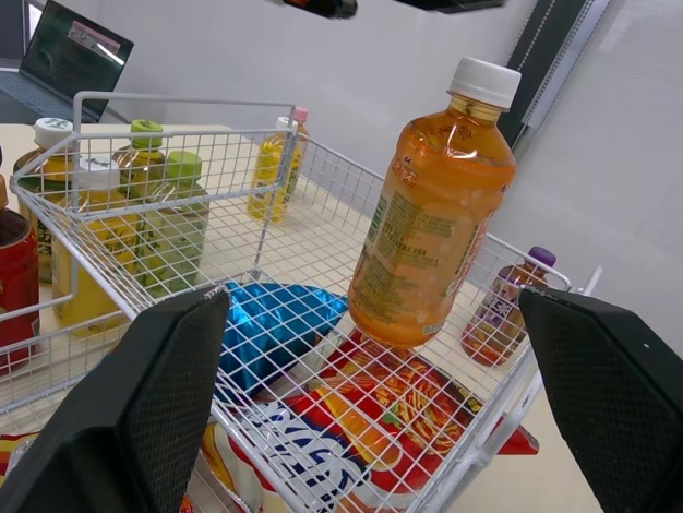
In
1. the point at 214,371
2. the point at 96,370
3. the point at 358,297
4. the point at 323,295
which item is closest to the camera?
the point at 96,370

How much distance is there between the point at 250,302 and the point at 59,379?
0.162 m

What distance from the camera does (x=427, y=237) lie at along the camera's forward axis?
0.211m

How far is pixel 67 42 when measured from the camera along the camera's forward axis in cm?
111.4

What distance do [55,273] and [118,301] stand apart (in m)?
0.220

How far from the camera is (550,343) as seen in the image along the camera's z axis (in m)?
0.089

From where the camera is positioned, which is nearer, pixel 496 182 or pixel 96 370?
pixel 96 370

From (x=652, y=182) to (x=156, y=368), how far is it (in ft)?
2.592

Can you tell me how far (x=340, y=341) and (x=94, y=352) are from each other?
0.205 meters

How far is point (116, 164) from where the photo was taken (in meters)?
0.325

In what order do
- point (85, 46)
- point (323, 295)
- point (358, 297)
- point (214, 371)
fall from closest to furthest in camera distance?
point (214, 371)
point (358, 297)
point (323, 295)
point (85, 46)

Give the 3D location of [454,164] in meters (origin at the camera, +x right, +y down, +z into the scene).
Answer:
(0.052, -0.043, 0.197)

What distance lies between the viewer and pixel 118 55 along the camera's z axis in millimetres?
1058

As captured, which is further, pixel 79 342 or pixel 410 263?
pixel 79 342

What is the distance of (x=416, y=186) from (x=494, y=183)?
0.125 ft

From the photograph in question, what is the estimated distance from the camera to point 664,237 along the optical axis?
2.154 ft

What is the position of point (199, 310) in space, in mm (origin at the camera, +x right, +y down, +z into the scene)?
(-27, 10, 80)

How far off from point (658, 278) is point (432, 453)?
2.023 feet

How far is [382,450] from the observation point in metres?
0.254

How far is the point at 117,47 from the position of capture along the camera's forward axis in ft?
3.481

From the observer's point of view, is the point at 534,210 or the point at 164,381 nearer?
the point at 164,381

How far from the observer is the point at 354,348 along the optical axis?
0.332 m

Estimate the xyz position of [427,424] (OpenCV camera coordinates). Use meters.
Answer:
(0.054, 0.107, 0.269)
